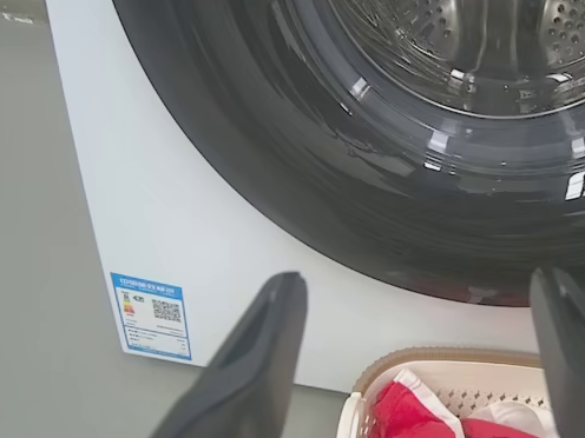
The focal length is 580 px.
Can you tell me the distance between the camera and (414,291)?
0.463m

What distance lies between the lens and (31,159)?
3.319 ft

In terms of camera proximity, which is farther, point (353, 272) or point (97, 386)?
point (97, 386)

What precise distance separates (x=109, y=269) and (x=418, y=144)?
33.2 cm

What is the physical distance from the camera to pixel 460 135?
43.3cm

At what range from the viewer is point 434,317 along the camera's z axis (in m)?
0.520

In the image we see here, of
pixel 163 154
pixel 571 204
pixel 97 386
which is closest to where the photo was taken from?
pixel 571 204

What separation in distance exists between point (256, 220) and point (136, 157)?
0.108m

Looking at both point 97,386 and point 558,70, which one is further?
point 97,386

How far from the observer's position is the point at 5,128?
3.538 ft

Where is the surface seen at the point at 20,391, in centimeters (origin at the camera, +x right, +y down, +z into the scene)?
(-28.2, 18.5, 67.2)

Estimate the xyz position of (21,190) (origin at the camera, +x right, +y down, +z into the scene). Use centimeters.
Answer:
(-39.2, -4.1, 95.3)

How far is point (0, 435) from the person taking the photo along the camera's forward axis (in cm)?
63.0

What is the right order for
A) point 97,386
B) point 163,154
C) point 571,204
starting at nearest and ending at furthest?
point 571,204
point 163,154
point 97,386

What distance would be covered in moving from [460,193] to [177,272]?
288 mm

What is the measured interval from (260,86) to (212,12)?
5.4 centimetres

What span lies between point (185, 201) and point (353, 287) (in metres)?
0.163

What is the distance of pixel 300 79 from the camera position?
1.345 feet

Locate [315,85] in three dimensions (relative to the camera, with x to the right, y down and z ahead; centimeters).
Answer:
(1.8, -9.4, 41.5)

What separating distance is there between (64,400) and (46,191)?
0.389 m

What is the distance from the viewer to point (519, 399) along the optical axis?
52.9 centimetres

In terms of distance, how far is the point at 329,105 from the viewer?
0.418 meters
